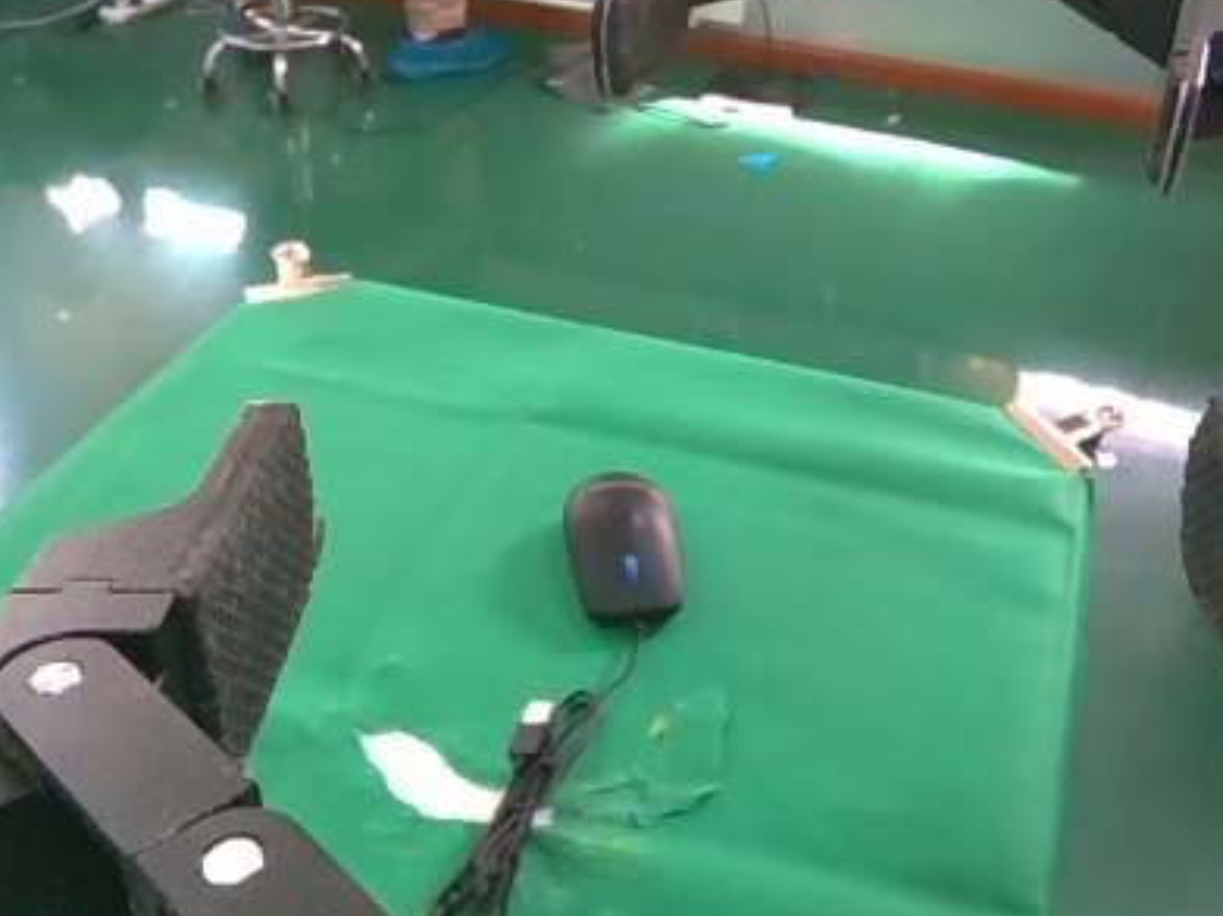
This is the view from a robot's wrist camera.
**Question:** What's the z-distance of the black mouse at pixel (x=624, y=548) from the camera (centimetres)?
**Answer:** Depth: 75.5 cm.

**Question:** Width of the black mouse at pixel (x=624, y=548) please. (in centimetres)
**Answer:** 6.1 cm wide.

